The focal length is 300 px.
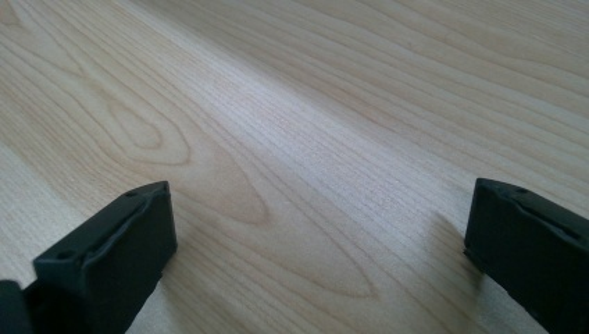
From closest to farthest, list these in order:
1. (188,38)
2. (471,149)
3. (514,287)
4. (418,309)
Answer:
1. (514,287)
2. (418,309)
3. (471,149)
4. (188,38)

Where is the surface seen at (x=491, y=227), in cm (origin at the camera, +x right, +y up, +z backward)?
(5.0, -1.5, -7.6)

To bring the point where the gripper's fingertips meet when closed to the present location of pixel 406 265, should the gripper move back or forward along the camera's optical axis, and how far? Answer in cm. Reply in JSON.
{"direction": "back", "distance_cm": 1.7}

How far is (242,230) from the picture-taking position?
3.93 inches

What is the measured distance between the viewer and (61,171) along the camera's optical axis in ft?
0.358

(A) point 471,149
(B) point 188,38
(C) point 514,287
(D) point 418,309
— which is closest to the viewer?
(C) point 514,287

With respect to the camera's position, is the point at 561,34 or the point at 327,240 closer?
the point at 327,240

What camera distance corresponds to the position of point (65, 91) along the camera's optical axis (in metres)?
0.126

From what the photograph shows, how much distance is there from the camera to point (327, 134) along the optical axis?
117 millimetres

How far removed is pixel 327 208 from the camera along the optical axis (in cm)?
10.4

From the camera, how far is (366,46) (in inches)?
5.48

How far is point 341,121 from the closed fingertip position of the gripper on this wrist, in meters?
0.027

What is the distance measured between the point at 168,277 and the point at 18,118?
9.3 centimetres

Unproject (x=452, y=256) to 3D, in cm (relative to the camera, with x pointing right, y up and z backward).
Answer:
(5.1, -2.9, -9.7)

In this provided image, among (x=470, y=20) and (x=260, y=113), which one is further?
(x=470, y=20)

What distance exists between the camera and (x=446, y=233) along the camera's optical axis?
3.93 inches

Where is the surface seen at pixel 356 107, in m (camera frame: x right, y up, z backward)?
(0.025, 0.024, -0.123)

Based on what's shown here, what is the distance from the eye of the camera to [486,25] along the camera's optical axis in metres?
0.147

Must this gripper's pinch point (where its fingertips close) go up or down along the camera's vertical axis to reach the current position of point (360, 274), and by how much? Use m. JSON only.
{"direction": "down", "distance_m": 0.027}

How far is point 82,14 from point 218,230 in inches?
5.26

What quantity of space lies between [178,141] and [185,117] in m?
0.011

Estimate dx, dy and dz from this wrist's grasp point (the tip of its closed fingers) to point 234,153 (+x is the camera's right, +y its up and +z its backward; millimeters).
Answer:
(-31, 11, -1)

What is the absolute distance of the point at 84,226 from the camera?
0.062 metres

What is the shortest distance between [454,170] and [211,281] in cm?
9.3

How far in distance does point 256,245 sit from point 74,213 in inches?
2.50

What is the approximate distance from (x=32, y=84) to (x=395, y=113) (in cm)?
15.3

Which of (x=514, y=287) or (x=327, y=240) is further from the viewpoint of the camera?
(x=327, y=240)
